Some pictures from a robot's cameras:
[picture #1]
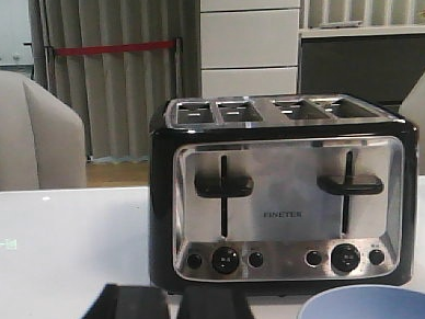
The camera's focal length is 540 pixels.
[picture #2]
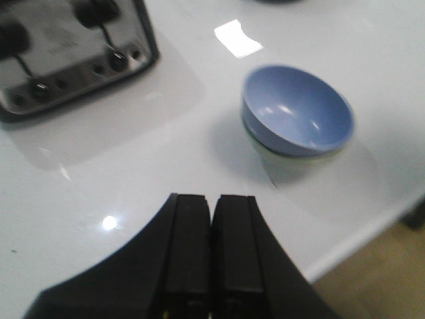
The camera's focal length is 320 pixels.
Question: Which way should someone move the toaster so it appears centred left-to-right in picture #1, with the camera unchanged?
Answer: Left

